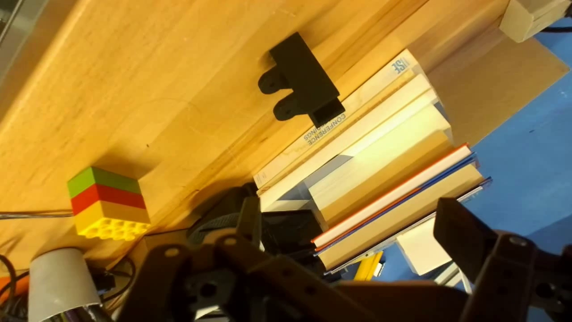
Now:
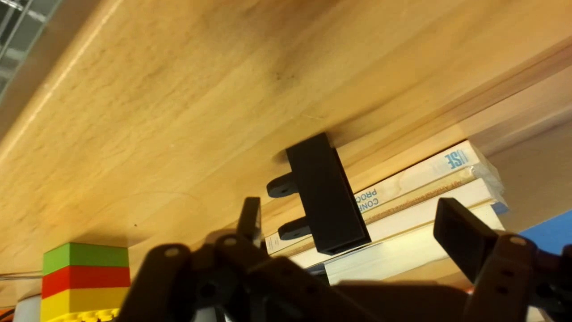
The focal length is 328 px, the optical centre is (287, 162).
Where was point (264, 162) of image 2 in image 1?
[253, 65]
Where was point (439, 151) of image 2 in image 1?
[386, 63]
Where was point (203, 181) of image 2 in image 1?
[205, 86]
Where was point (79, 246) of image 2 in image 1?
[99, 170]
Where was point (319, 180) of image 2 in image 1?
[300, 64]
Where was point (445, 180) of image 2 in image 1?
[394, 83]
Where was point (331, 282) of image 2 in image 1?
[317, 201]
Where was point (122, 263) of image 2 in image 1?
[136, 190]
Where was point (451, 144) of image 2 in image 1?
[394, 55]
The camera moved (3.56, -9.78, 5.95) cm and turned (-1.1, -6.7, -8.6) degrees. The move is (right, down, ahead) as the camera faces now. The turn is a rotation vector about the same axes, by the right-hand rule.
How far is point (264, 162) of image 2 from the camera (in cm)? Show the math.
Match in image 1: (253, 65)
Lens distortion: small
Corrected for the turn = (253, 65) rotated by (1.1, 6.7, 8.6) degrees = (307, 57)
Shift in y = 57 - 162 = -105 px
Pixels from centre = 57 - 162 = -105 px
Depth = (focal length * move down - pixels from centre * move ahead) / shift = (328 * (-9.78) - (-105) * 5.95) / (-105) = (-3207.84 - (-624.75)) / (-105) = -2583.09 / (-105) = 24.6 cm
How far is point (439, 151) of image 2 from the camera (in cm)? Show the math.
Match in image 1: (386, 63)
Lens distortion: small
Corrected for the turn = (386, 63) rotated by (1.1, 6.7, 8.6) degrees = (445, 71)
Shift in y = 71 - 151 = -80 px
Pixels from centre = 71 - 162 = -91 px
Depth = (focal length * move down - pixels from centre * move ahead) / shift = (328 * (-9.78) - (-91) * 5.95) / (-80) = (-3207.84 - (-541.45)) / (-80) = -2666.39 / (-80) = 33.3 cm
